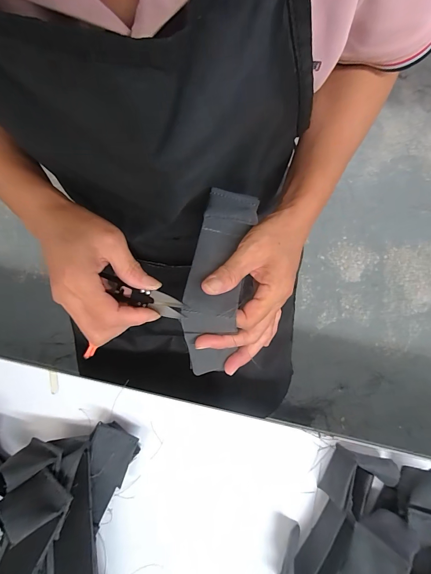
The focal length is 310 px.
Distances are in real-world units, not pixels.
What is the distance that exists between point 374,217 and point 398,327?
484 millimetres

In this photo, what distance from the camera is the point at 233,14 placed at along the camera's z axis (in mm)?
145

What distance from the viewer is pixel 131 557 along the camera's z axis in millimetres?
332

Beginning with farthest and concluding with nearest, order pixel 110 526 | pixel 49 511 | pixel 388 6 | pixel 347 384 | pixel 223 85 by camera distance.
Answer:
pixel 347 384
pixel 110 526
pixel 49 511
pixel 388 6
pixel 223 85

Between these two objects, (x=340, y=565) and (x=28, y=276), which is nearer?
(x=340, y=565)

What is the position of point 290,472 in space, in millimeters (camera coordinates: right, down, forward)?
(87, 215, 359)

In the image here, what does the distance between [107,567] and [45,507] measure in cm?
11.2

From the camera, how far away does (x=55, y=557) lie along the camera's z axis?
0.986 feet

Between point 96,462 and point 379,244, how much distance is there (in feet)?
4.322

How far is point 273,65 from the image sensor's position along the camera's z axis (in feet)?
0.562

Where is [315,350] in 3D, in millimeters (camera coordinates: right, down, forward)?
(383, 242, 1188)

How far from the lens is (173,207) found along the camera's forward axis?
0.271m

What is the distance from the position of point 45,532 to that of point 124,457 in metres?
0.086

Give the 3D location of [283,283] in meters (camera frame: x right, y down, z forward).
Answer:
(0.054, -0.003, 0.246)

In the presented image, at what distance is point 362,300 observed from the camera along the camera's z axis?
1.205 m

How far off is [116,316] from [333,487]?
0.287 m

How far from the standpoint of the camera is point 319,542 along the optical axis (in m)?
0.320

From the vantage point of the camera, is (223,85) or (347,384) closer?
(223,85)

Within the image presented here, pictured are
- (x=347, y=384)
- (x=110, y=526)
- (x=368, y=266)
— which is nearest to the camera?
(x=110, y=526)

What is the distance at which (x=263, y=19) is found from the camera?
0.150 m

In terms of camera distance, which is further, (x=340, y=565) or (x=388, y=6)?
(x=340, y=565)

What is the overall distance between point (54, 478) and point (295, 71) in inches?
15.25

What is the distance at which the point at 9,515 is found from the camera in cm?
25.8
